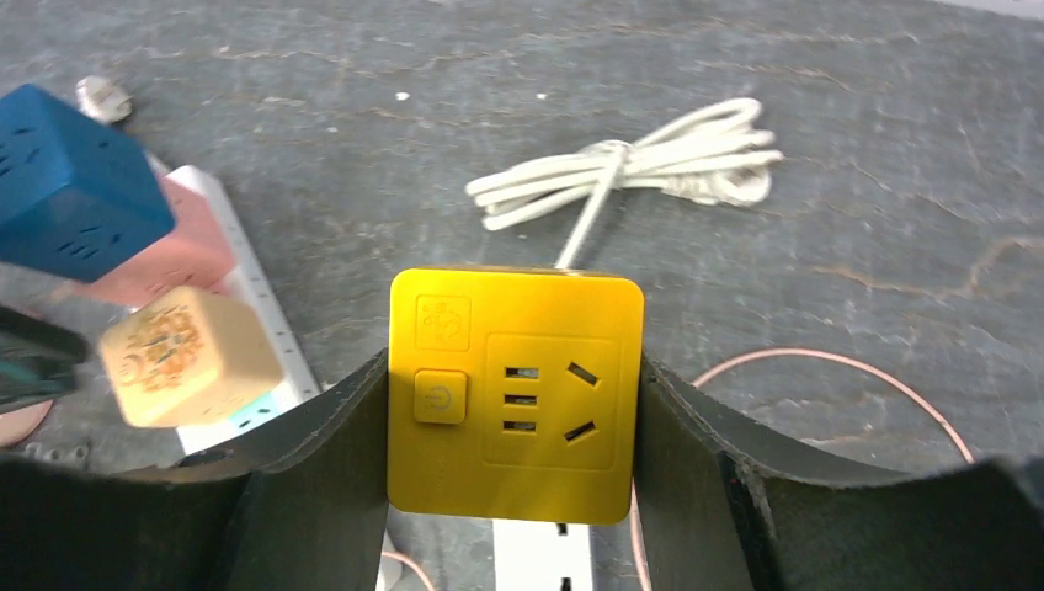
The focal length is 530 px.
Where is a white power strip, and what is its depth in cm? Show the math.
Position in the image: (542, 550)
Edges: (494, 555), (590, 555)
Span in pixels = 590 - 494 = 96 px
Actual span: about 4.9 cm
Depth = focal length * actual span / span in pixels = 530 * 4.9 / 96 = 27.1 cm
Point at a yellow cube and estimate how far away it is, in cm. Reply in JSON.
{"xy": [190, 362], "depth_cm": 25.7}
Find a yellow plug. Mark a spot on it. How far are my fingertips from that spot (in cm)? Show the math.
Where the fingertips would meet: at (513, 357), depth: about 15.0 cm
Yellow plug: at (516, 339), depth: about 12.1 cm
Ahead = object depth - fingertip depth = 12.1 - 15.0 = -2.9 cm
Right of the fingertips: about 0.1 cm
Down from the fingertips: about -0.7 cm
Total distance = sqrt(ahead^2 + right^2 + down^2) = sqrt((-2.9)^2 + 0.1^2 + (-0.7)^2) = 3.0 cm
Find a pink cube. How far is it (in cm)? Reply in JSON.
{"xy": [190, 259], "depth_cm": 30.0}
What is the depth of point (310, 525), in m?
0.081
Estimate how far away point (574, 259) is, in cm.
32.5
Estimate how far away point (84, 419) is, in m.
0.363
